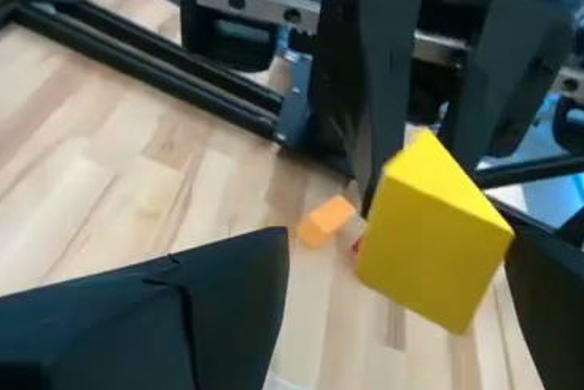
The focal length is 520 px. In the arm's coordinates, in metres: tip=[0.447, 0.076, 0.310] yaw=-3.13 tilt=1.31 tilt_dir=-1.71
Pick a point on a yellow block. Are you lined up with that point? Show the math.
Yellow block: pixel (438, 236)
Spot straight below the gripper: (398, 251)
Error right in the picture ≈ 0.006 m
Error up in the picture ≈ 0.001 m
Picture right, in the arm's axes = (cos(yaw), sin(yaw)) = (cos(-3.13), sin(-3.13)) = (-1.000, -0.012)
Picture up, in the arm's axes = (-sin(yaw), cos(yaw)) = (0.012, -1.000)
Move = error right × picture right + error up × picture up = 0.006 × (-1.000, -0.012) + 0.001 × (0.012, -1.000) = (-0.006, -0.001) m
New position = tip + move = (0.447, 0.076) + (-0.006, -0.001) = (0.441, 0.075) m
Length of the move = √((-0.006)² + (-0.001)²) = 0.006 m
Lined up (within 0.02 m)? 0.006 < 0.02, so yes
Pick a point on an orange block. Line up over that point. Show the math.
Orange block: pixel (325, 220)
Spot straight below the gripper: (398, 251)
Error right in the picture ≈ 0.104 m (measured parallel to the ground, though from here the point appears left of the landing spot)
Error up in the picture ≈ 0.313 m
Picture right, in the arm's axes = (cos(yaw), sin(yaw)) = (cos(-3.13), sin(-3.13)) = (-1.000, -0.012)
Picture up, in the arm's axes = (-sin(yaw), cos(yaw)) = (0.012, -1.000)
Move = error right × picture right + error up × picture up = 0.104 × (-1.000, -0.012) + 0.313 × (0.012, -1.000) = (-0.100, -0.314) m
New position = tip + move = (0.447, 0.076) + (-0.100, -0.314) = (0.347, -0.238) m
Length of the move = √((-0.100)² + (-0.314)²) = 0.330 m
Lined up before the move (within 0.02 m)? 0.330 ≥ 0.02, so no
